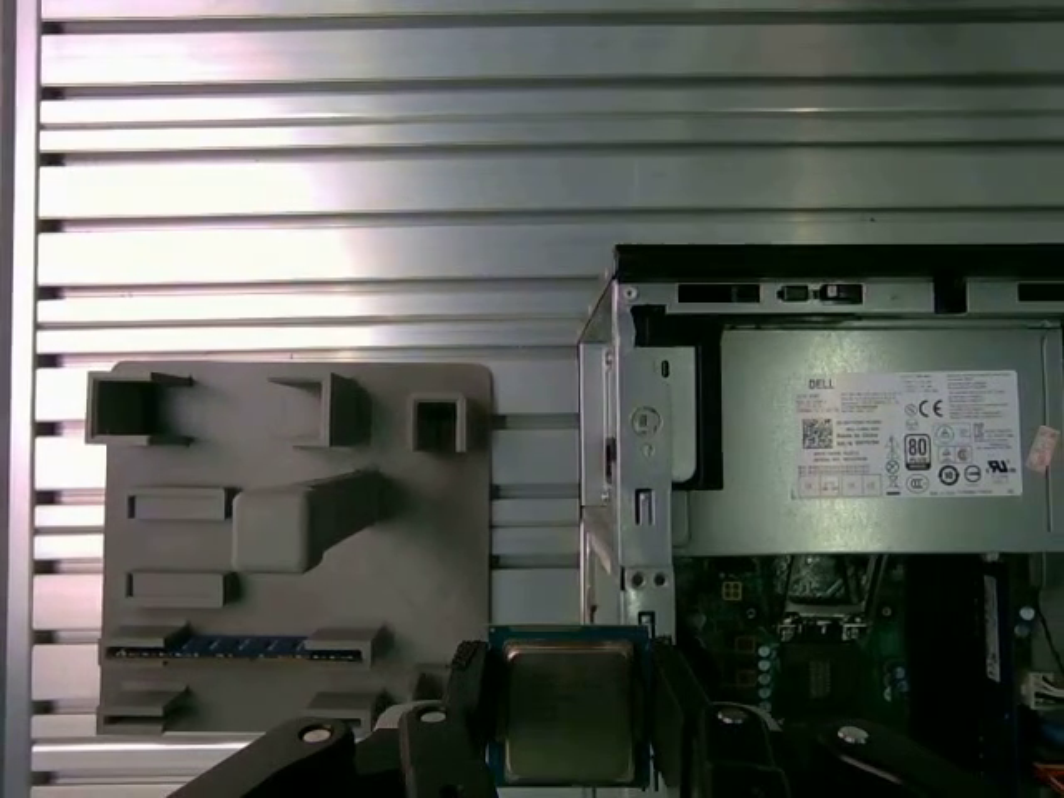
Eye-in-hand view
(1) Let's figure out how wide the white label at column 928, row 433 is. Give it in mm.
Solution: I'd estimate 42 mm.
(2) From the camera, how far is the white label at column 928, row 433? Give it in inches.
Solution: The depth is 8.7 in.
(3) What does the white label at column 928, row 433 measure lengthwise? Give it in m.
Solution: Somewhere around 0.075 m.
